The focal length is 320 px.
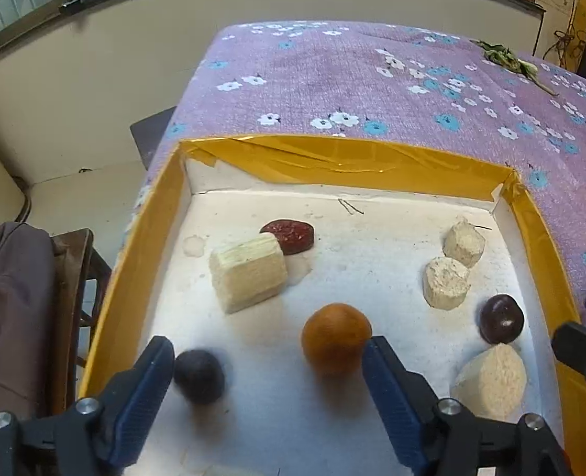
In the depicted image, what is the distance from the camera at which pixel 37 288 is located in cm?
42.6

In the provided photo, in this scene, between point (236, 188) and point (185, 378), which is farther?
point (236, 188)

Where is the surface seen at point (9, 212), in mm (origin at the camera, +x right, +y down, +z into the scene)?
(-1462, -158, 1184)

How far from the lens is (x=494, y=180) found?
189 millimetres

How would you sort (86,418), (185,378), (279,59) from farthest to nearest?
(279,59) > (185,378) > (86,418)

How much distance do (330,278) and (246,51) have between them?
36.2cm

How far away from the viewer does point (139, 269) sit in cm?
14.1

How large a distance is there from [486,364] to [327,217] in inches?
4.91

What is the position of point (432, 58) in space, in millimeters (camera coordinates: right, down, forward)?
(212, -268, 395)

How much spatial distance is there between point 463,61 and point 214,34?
93.5cm

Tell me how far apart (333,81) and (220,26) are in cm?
92.8

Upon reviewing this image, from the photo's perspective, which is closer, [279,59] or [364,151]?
[364,151]

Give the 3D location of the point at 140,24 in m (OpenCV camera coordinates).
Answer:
(-0.544, -0.810, 0.904)

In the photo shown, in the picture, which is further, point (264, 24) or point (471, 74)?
point (264, 24)

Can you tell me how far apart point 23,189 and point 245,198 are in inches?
78.33

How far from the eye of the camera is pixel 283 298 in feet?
0.541

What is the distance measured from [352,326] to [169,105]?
1.357 metres

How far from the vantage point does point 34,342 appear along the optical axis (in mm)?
364

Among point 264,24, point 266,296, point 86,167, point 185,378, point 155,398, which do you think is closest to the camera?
point 155,398

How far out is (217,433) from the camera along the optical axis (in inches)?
4.79

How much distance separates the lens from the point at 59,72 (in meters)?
0.962

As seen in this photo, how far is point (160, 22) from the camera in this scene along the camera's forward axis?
0.917 m

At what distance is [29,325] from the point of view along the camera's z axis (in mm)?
373
